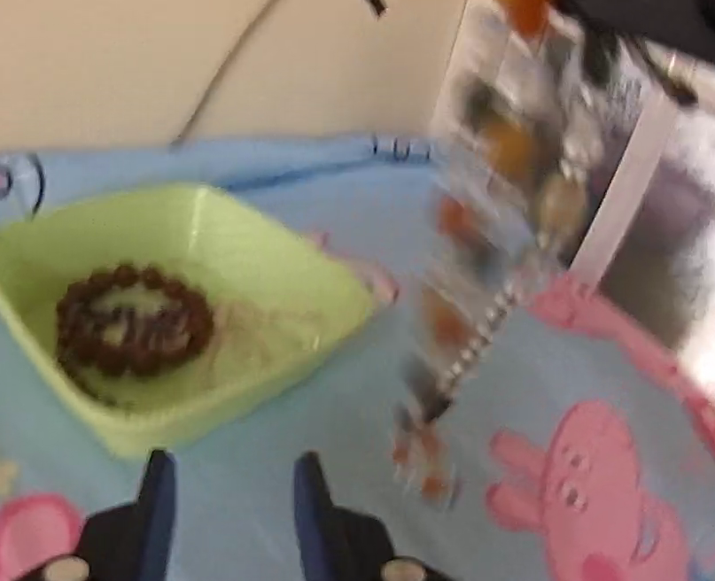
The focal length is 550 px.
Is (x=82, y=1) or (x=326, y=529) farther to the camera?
(x=82, y=1)

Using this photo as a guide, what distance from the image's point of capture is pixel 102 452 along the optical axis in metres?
0.23

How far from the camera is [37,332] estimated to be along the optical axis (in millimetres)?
266

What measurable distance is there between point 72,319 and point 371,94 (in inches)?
17.60

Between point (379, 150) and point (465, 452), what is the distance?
38.7 centimetres

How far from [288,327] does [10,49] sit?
27.7cm

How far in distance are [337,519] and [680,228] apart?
61.3cm

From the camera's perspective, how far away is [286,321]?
1.105 ft

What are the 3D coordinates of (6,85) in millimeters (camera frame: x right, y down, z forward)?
(-238, -156, 312)

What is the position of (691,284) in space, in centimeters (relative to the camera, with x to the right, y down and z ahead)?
(39.8, -1.7, 55.8)

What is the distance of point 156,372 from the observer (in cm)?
27.0

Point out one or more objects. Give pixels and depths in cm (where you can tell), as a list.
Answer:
- brown bead bracelet (136, 320)
- necklace (481, 280)
- green tray (286, 253): 33.6 cm

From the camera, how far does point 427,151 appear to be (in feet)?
2.12

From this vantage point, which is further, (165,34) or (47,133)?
(165,34)

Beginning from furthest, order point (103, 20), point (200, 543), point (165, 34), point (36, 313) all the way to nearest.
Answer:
point (165, 34) > point (103, 20) > point (36, 313) > point (200, 543)

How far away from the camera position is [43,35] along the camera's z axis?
1.031 ft

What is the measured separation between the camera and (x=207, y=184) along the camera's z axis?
452 millimetres

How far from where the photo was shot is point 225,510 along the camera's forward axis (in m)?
0.22
